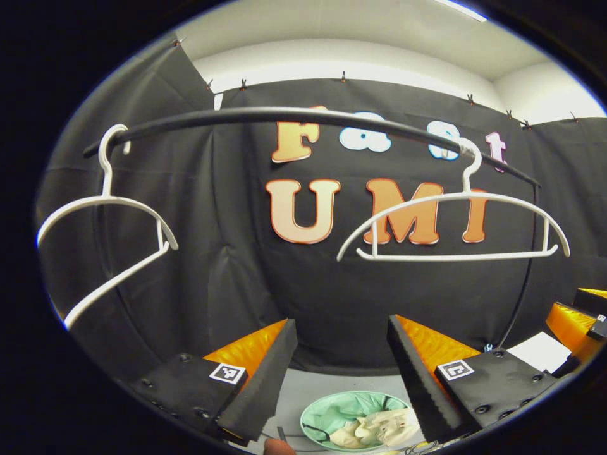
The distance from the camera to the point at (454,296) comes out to 0.73 m.
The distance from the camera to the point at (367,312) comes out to 0.88 m.
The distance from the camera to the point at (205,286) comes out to 0.80 m.
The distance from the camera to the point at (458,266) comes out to 0.72 m.
